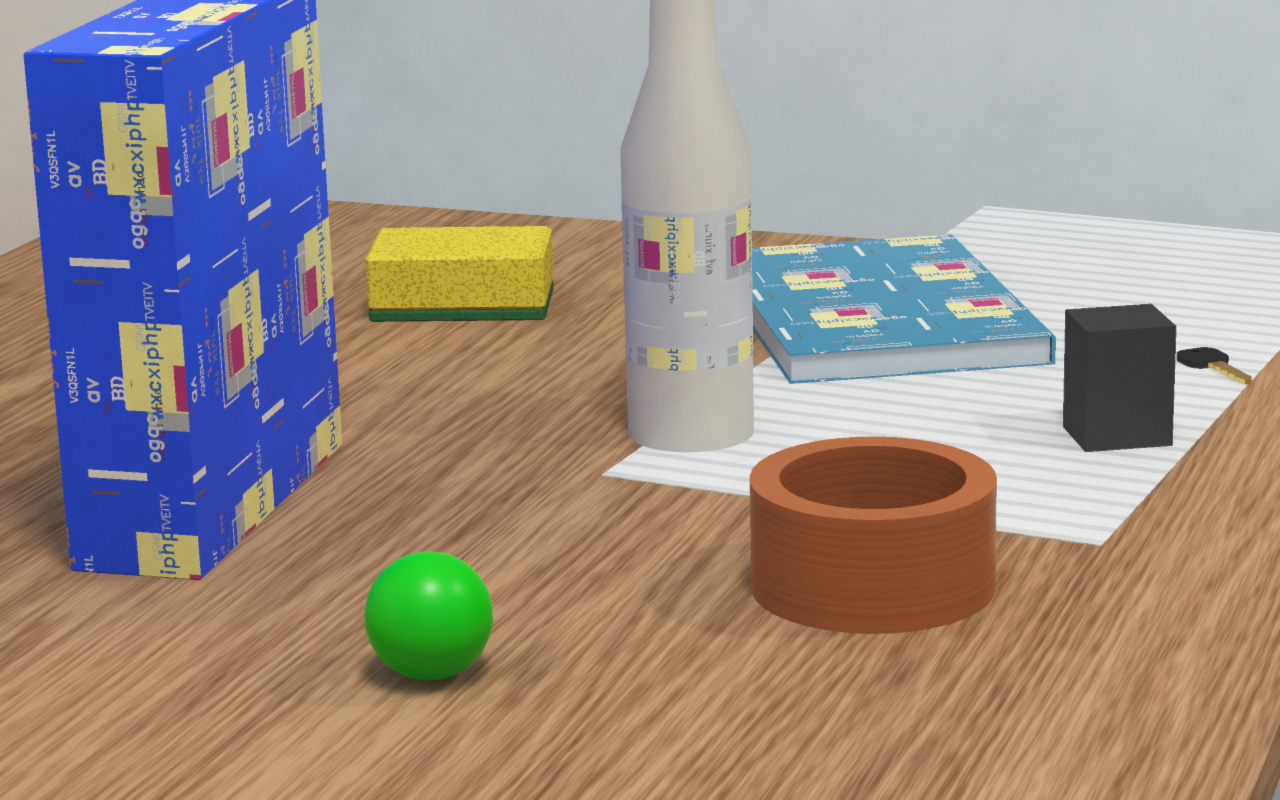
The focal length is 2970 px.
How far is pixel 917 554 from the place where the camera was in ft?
3.828

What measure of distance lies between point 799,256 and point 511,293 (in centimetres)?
16.7

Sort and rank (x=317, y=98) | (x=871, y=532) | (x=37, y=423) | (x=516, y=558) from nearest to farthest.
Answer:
(x=871, y=532), (x=516, y=558), (x=317, y=98), (x=37, y=423)

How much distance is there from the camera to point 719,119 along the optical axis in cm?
134.8

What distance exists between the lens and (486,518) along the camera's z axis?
4.298ft

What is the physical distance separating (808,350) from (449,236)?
247 millimetres

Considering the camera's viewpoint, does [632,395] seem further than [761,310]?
No

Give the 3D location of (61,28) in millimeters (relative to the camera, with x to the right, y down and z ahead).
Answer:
(-349, -224, 1792)

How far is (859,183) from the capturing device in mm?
1991

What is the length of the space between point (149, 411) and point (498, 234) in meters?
0.429

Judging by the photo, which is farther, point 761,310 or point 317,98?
point 761,310

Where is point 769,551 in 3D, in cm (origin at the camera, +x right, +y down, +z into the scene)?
(5.2, 6.1, 119.1)

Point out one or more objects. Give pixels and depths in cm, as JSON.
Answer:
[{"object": "book", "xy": [889, 311], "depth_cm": 154.0}]

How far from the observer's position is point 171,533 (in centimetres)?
124.3

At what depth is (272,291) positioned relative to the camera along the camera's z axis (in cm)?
130.9

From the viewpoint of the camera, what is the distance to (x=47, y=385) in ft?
4.952

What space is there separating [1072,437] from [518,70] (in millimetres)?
763

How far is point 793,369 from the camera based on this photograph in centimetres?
147.9
